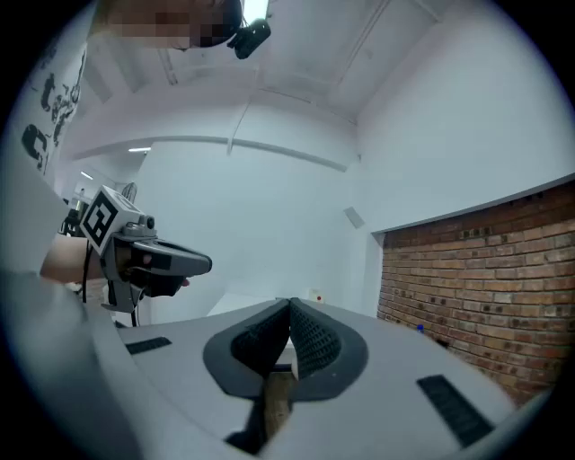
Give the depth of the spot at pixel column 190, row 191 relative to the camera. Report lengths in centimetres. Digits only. 111.6
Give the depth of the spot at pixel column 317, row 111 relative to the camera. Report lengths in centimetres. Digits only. 154.9
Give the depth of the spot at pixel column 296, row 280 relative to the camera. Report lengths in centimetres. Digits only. 116.4
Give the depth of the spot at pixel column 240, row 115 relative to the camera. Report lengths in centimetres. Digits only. 130.6
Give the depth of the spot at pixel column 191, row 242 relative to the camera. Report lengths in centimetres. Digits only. 104.6
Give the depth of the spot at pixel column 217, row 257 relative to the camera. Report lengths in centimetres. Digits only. 107.1
